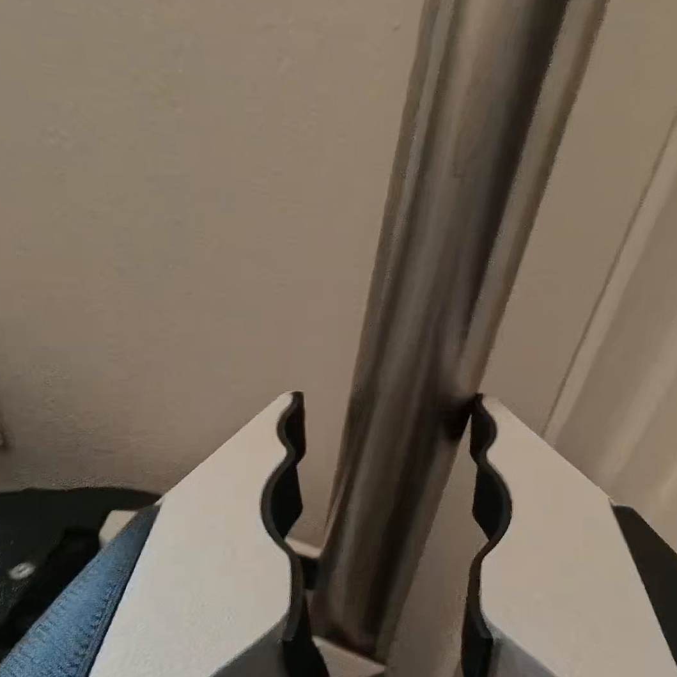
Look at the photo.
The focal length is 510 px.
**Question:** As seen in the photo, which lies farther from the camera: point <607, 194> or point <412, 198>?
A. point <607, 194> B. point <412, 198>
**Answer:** A

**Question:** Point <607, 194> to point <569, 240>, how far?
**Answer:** 1.6cm.

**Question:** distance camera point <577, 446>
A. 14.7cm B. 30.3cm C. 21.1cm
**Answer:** A

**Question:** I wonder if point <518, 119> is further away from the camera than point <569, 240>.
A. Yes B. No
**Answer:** B

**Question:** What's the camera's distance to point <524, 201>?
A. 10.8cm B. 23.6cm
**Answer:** A

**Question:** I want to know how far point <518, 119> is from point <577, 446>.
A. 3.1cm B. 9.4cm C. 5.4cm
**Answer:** B

